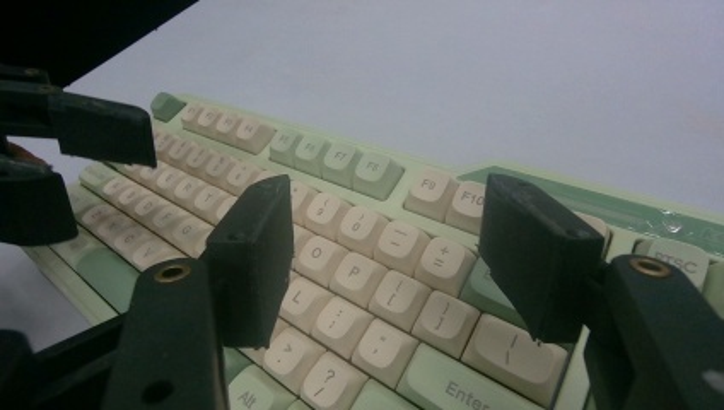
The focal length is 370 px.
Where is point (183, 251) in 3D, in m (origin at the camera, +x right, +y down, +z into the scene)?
(-0.085, 0.023, 0.178)

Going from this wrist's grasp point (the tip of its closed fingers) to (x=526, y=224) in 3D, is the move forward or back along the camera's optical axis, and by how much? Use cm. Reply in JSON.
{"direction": "back", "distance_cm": 3.9}

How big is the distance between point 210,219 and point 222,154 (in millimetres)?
41

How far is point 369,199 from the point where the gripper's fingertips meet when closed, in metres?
0.057

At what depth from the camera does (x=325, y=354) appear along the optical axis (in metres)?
0.128

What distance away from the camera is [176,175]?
209 millimetres

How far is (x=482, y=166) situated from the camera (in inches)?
6.41

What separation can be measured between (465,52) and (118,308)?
270mm

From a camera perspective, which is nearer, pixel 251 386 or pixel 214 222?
pixel 251 386

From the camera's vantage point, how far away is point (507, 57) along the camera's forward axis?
0.857 ft

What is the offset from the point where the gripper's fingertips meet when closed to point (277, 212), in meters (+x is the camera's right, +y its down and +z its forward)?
(-0.030, -0.005, -0.020)

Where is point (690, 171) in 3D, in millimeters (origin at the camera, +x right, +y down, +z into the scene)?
(154, -15, 172)

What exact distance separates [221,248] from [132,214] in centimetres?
16.0

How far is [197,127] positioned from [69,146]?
86 mm

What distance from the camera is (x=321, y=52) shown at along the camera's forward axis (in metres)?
0.328

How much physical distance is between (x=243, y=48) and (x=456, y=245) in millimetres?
329

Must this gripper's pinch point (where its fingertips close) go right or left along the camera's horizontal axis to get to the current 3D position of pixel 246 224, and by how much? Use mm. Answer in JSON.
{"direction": "left", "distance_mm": 34}

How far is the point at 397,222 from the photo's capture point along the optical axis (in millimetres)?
149

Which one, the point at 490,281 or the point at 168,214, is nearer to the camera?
the point at 490,281

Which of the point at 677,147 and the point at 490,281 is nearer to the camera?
the point at 490,281

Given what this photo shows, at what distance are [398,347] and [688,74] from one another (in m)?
0.231

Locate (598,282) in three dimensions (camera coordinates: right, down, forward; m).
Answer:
(0.043, 0.014, 0.067)

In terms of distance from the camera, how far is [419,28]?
31.6 centimetres

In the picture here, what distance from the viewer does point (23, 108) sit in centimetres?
14.9

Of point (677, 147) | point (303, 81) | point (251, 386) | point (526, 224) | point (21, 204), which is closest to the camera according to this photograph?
point (526, 224)

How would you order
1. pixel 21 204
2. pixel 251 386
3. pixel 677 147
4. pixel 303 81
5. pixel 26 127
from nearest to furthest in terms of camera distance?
pixel 21 204
pixel 251 386
pixel 26 127
pixel 677 147
pixel 303 81

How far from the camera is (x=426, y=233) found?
148 mm
